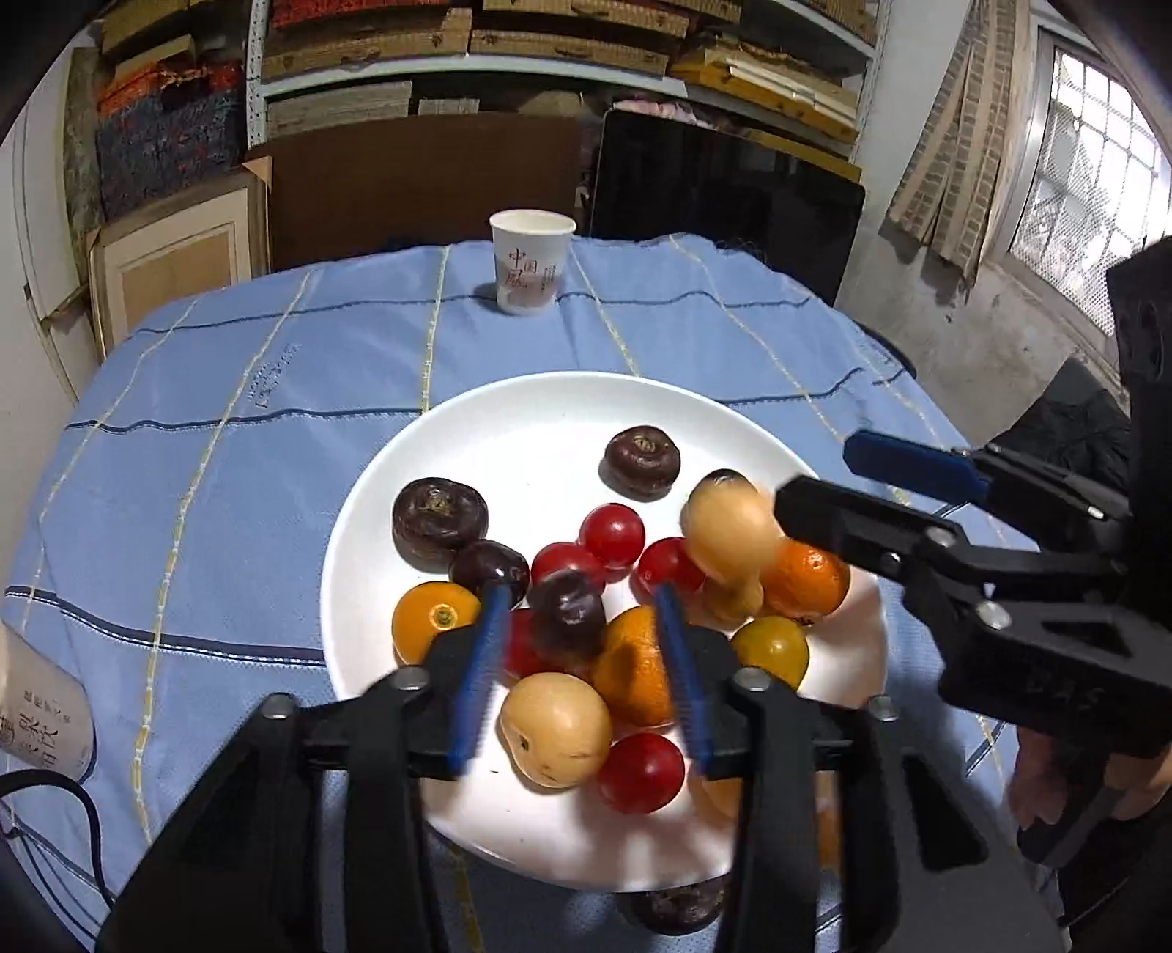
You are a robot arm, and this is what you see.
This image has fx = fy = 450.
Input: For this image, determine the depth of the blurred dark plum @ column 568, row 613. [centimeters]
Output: 14.1 centimeters
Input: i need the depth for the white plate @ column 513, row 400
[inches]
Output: 9.6 inches
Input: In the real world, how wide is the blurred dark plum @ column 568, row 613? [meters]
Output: 0.025 meters
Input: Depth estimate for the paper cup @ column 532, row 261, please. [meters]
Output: 0.333 meters
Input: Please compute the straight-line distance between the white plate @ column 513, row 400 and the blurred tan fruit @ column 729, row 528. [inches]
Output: 5.4 inches
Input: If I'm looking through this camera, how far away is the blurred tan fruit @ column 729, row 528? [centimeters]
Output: 16.4 centimeters
